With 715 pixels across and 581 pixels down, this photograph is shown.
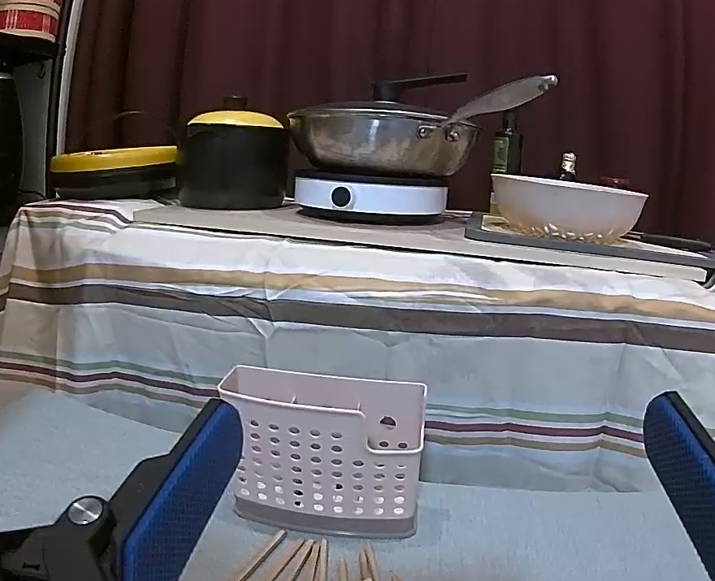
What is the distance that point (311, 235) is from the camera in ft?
2.316

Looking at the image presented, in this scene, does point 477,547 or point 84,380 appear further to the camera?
point 84,380

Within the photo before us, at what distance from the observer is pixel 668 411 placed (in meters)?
0.092

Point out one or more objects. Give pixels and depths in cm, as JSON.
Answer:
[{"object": "pale pink perforated utensil holder", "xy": [329, 464], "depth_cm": 43.1}]

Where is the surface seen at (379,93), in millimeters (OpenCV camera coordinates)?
(29, -326, 784)

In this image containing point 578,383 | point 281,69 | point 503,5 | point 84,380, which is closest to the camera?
point 578,383

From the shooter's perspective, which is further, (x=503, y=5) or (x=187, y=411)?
(x=503, y=5)

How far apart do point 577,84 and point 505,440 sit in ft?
2.628

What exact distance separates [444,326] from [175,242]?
41.3 centimetres

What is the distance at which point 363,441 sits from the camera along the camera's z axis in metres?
0.420

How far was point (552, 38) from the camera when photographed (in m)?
0.942

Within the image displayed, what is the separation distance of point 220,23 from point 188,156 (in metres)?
0.496

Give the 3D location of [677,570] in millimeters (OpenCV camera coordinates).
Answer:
(293, 282, 351)

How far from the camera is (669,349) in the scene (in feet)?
1.694

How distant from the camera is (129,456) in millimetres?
546

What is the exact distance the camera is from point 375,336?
2.016 feet

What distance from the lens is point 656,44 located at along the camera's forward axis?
0.855 meters

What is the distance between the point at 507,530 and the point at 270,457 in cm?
24.7
